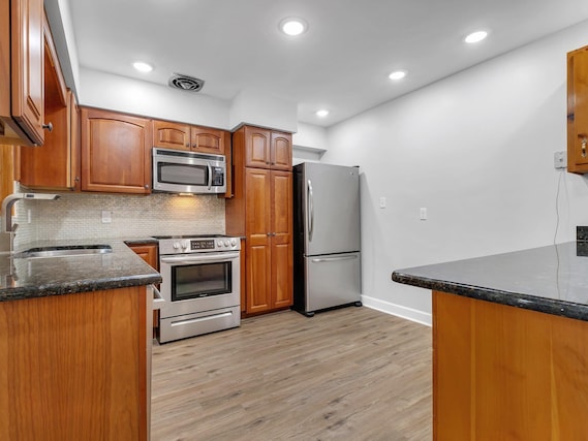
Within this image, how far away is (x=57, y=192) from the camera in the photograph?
2829 millimetres

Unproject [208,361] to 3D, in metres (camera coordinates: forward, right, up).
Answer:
(2.34, -0.66, -1.09)

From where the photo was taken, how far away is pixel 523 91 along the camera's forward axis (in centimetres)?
237

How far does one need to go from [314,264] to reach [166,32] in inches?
99.7

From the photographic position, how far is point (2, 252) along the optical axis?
5.19 feet

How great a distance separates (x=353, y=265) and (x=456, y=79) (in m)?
2.24

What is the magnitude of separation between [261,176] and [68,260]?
2229 millimetres

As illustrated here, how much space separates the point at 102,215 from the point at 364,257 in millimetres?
2942

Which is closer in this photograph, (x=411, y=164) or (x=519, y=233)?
(x=519, y=233)

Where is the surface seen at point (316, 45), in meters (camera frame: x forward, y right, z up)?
(2.40, 0.18, 1.38)

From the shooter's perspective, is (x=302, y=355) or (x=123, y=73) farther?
(x=123, y=73)

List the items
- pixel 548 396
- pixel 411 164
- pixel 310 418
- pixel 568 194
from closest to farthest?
pixel 548 396 → pixel 310 418 → pixel 568 194 → pixel 411 164

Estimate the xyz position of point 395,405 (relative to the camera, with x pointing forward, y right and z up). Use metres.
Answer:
(1.78, 0.60, -1.09)

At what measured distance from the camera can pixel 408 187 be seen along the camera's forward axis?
10.7 ft

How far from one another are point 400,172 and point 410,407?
2312mm

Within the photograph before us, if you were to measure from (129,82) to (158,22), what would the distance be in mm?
1064

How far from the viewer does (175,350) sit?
2.56m

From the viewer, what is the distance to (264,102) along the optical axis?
3339 millimetres

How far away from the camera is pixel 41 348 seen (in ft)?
2.83

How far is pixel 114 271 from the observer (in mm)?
1076

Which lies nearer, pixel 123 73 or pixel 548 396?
pixel 548 396

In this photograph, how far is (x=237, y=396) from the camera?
1.89m

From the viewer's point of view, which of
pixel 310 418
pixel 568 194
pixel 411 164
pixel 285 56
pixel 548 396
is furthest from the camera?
pixel 411 164
